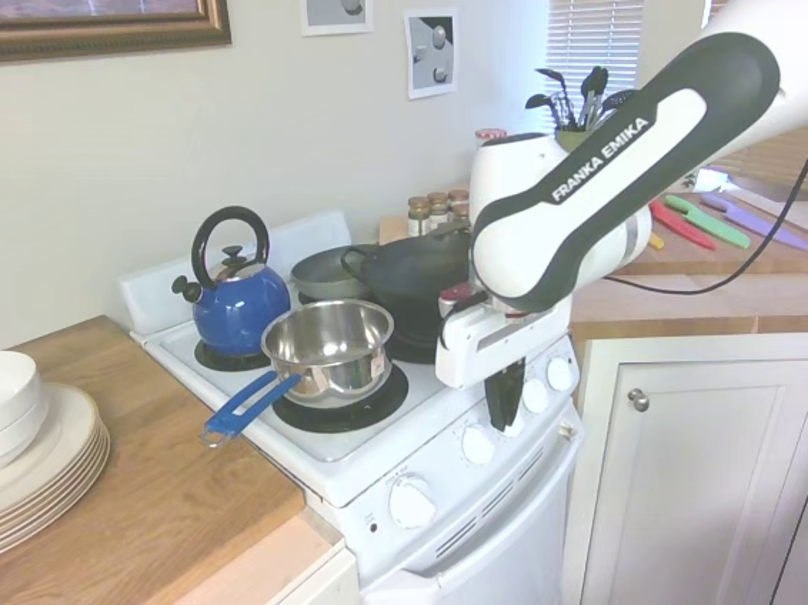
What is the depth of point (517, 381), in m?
0.661
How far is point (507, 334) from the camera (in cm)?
61.4
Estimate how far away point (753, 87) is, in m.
0.324
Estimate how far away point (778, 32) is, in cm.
32.3
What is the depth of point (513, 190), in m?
0.543
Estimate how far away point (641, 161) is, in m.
0.371
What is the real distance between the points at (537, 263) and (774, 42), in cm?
19.7
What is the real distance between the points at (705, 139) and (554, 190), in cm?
10.1
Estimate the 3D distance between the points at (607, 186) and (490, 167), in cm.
17.1
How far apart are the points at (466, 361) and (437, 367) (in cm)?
3.4
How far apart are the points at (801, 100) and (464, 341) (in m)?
0.335
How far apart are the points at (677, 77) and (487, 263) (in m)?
0.187
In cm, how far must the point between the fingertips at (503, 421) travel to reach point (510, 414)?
1.7
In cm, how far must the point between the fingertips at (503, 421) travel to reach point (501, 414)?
2.5
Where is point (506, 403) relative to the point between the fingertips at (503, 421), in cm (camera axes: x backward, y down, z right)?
2.7, -2.9, -0.4
